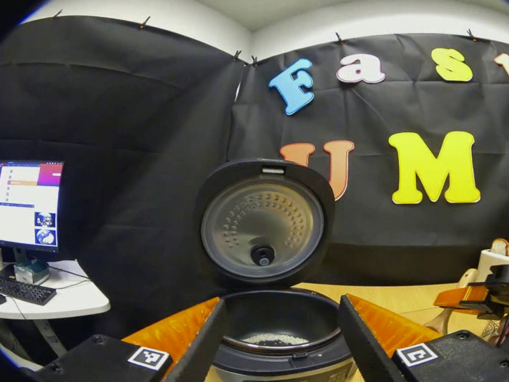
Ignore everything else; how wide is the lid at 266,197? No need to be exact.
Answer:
0.21 m.
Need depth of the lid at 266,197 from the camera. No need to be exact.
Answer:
0.32 m.
